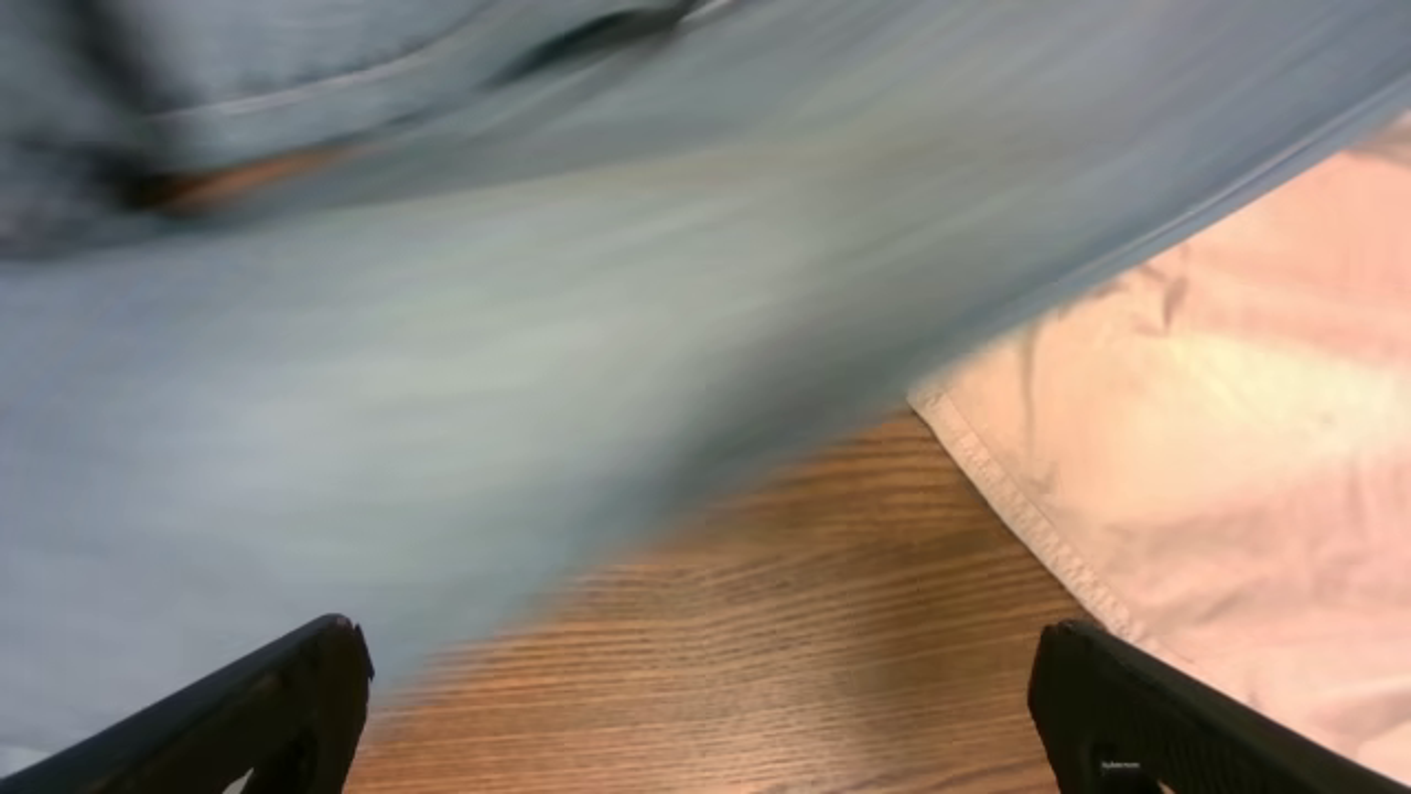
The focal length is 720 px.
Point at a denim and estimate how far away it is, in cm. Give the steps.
Position in the image: (384, 389)
Opposite edges: (596, 64), (744, 486)
Size in the image = √((744 − 596)² + (486 − 64)²) = 447 px
Real size ≈ 16.4 cm
Depth = focal length × real size ÷ size in the image = 720 × 16.4 ÷ 447 = 26.4 cm
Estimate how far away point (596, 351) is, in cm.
26.9
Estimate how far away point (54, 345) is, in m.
0.291
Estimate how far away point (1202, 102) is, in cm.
23.7
